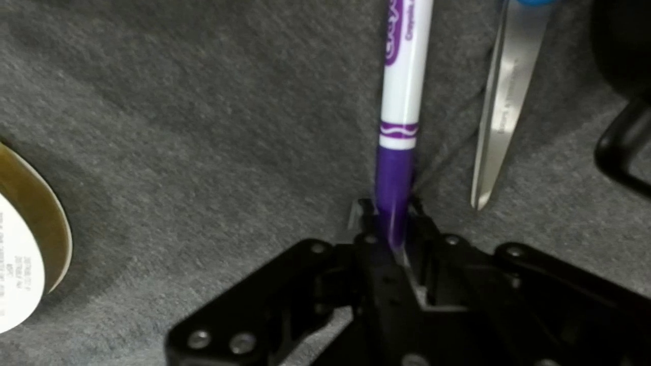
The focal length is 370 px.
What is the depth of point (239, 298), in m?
0.095
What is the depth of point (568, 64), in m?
0.149
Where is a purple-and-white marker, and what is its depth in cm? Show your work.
Pixel: (403, 78)
Edges: (381, 120), (417, 124)
Size in pixels = √((417 − 381)² + (124 − 120)²) = 36 px
Real size ≈ 1.4 cm
Distance = focal length × real size ÷ size in pixels = 370 × 1.4 ÷ 36 = 14.4 cm
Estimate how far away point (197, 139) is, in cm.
15.9
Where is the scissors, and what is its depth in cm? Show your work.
Pixel: (509, 62)
Edges: (485, 95), (522, 106)
Size in pixels = √((522 − 485)² + (106 − 95)²) = 39 px
Real size ≈ 1.5 cm
Distance = focal length × real size ÷ size in pixels = 370 × 1.5 ÷ 39 = 14.2 cm
